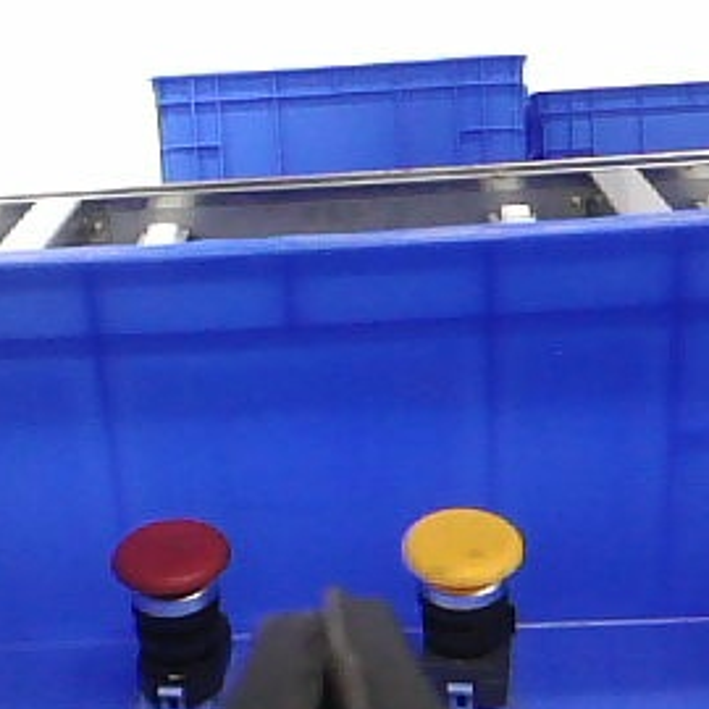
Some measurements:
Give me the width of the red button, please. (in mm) 39 millimeters wide.
